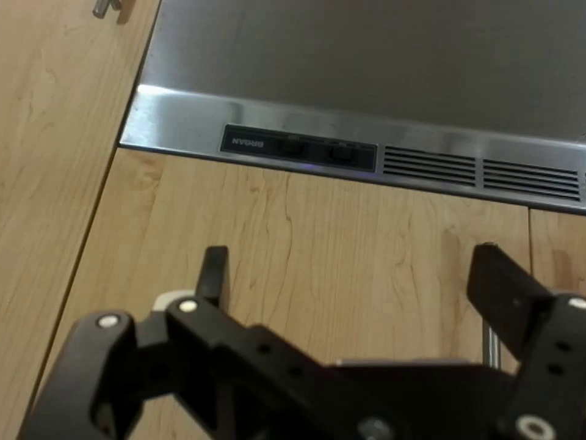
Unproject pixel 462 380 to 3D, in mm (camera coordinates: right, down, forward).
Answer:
(34, 33, 93)

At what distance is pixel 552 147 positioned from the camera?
43.4 centimetres

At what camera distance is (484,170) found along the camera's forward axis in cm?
42.4

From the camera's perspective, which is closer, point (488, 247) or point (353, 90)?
point (488, 247)

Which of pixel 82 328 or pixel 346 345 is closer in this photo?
pixel 82 328

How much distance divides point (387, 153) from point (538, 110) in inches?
5.70

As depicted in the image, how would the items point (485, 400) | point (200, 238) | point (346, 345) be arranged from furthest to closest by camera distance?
point (200, 238) > point (346, 345) > point (485, 400)

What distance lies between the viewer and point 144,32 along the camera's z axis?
47.0 centimetres

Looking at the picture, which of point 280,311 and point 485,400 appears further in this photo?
point 280,311

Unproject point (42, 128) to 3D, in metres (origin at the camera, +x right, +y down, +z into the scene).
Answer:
(-0.246, -0.090, 0.427)

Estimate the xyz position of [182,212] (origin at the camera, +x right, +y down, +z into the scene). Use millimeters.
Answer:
(-100, -6, 398)

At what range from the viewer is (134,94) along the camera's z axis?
44.2 centimetres

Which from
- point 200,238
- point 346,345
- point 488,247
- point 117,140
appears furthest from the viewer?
point 117,140

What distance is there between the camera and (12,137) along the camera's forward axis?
422mm

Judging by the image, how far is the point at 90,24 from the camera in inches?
18.55

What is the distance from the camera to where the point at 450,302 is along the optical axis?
14.85 inches

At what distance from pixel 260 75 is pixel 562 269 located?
0.322 metres

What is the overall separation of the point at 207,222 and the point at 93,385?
31.5cm

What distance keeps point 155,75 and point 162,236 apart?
0.541ft

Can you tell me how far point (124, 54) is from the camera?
1.510 ft

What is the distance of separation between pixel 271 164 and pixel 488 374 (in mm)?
338

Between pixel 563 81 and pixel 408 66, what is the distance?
0.140 metres

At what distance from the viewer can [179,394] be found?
0.113m
